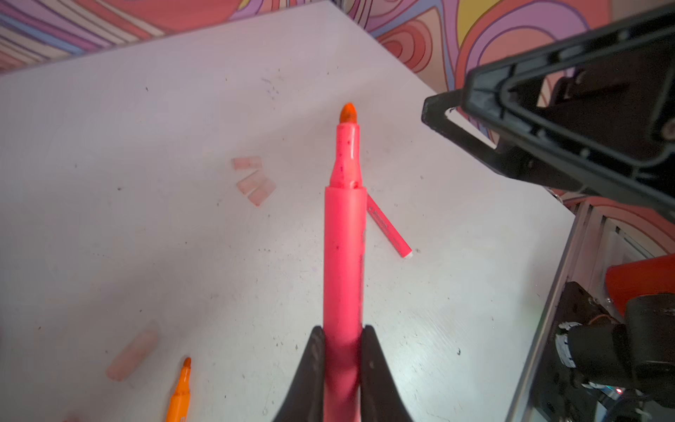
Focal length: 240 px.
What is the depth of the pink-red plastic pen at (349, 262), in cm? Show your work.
True span ≈ 1.3 cm
Edges: (324, 262), (363, 263)
Span in the image = √((363 - 324)² + (263 - 262)²) = 39 px
Depth = focal length · true span / span in the image = 240 · 1.3 / 39 = 8.0 cm
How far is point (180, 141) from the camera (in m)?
0.319
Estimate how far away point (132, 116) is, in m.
0.318
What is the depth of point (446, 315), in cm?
30.4
